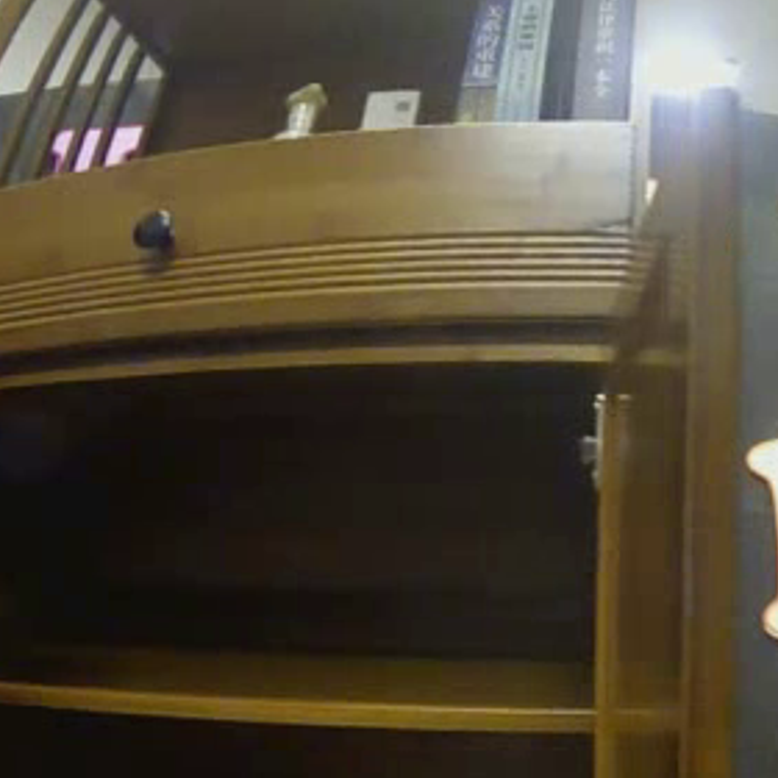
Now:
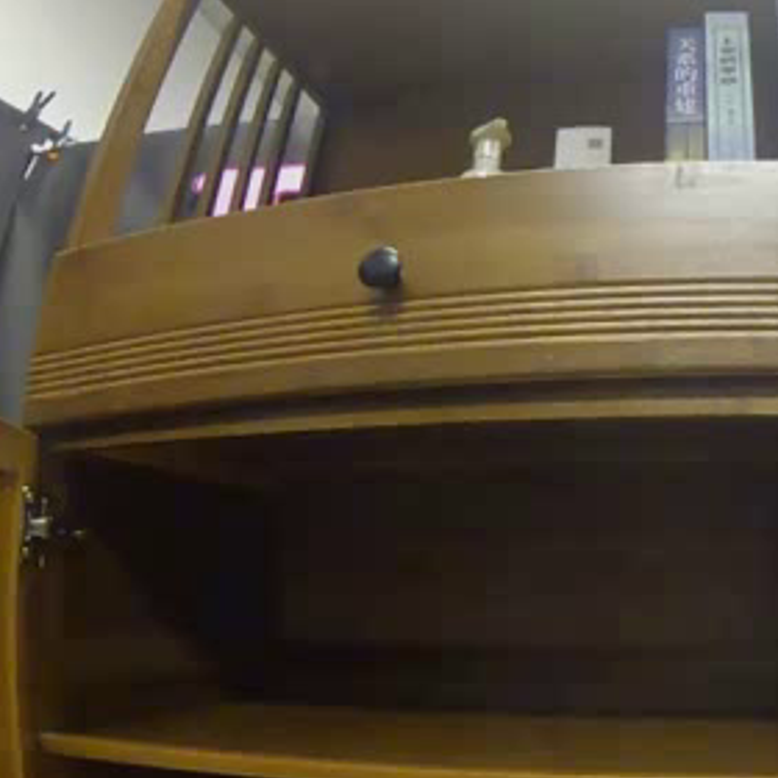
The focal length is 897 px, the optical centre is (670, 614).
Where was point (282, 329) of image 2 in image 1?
[97, 282]
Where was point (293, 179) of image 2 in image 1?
[130, 139]
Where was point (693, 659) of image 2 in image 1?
[474, 606]
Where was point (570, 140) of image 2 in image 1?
[380, 103]
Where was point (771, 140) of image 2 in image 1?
[556, 102]
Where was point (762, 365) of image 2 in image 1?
[493, 314]
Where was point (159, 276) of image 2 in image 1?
out of view
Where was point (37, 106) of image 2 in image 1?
out of view
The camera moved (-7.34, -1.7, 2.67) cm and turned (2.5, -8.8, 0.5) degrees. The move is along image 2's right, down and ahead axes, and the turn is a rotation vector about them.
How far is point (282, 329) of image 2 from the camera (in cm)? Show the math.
Same point in image 1: (97, 282)
Lens distortion: too large to triangulate
Depth ≈ 46.6 cm
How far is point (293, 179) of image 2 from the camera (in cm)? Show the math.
Same point in image 1: (130, 139)
Lens distortion: too large to triangulate
Depth ≈ 81.2 cm
